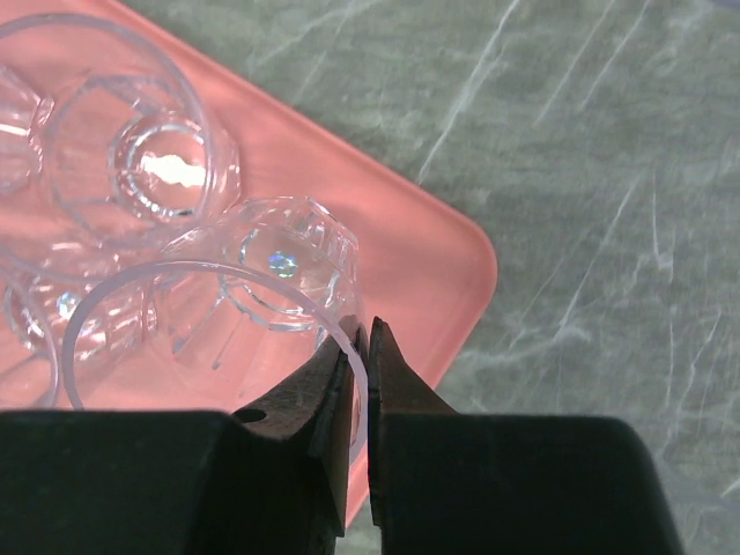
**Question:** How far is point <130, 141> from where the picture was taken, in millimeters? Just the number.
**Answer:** 222

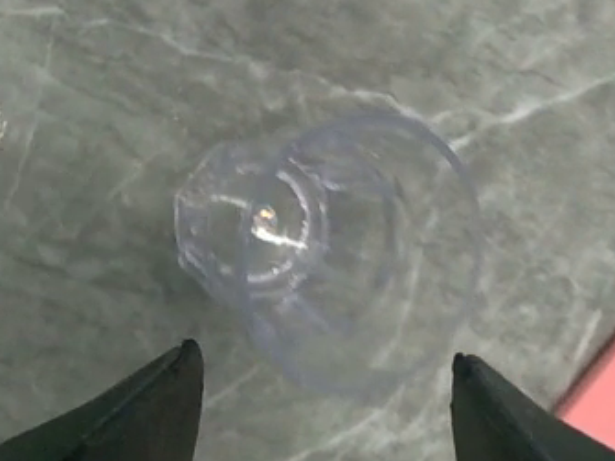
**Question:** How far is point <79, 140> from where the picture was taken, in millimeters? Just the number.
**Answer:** 255

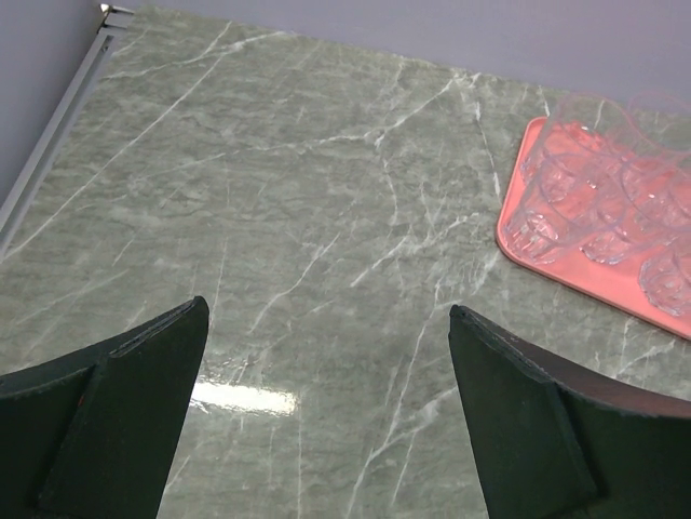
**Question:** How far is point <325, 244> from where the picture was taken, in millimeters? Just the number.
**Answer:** 418

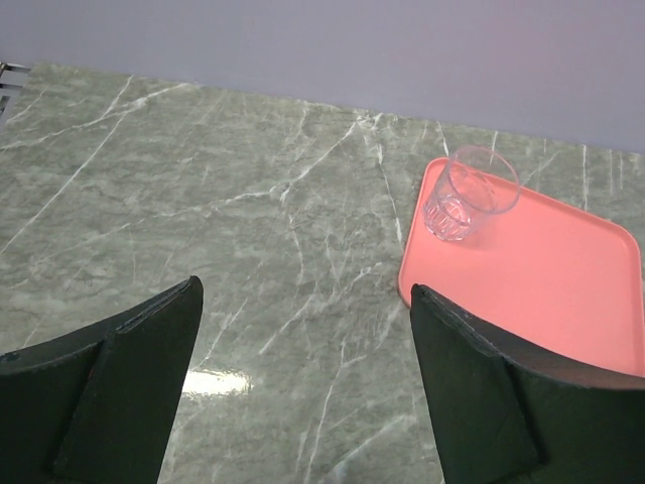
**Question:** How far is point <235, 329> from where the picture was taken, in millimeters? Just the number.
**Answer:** 397

